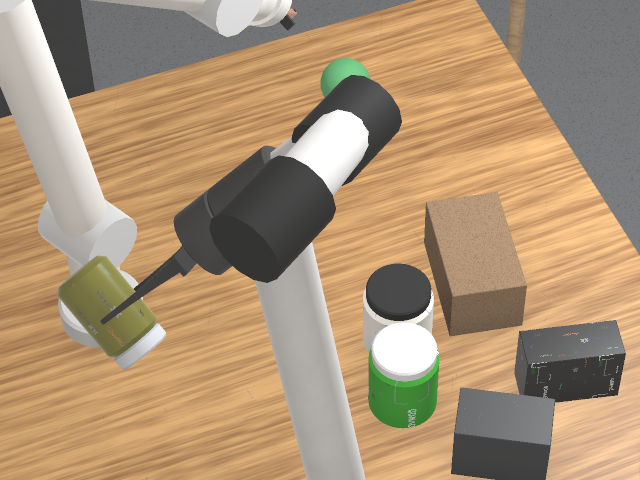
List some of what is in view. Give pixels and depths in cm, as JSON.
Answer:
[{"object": "box", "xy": [502, 435], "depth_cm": 199.8}]

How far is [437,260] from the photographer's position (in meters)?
2.195

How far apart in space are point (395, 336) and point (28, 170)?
59.3 centimetres

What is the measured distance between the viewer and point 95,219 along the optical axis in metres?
2.034

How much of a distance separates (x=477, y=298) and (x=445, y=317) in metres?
0.073

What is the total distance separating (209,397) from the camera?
2138mm

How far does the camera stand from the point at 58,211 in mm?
2012

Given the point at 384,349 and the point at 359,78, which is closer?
the point at 359,78

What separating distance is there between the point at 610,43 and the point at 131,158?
1347 millimetres

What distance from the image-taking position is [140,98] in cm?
244.5

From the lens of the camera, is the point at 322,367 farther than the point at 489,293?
No

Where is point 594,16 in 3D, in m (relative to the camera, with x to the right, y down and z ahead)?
(0.524, -0.427, 3.479)

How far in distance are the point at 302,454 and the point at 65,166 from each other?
47.1 centimetres

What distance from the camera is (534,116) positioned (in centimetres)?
241.3

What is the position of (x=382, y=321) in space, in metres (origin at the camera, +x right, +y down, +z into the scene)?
(0.072, 0.094, 2.098)

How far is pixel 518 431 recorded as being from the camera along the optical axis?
2.001m

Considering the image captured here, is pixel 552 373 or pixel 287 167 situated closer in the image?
pixel 287 167

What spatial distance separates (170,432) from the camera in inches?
82.97
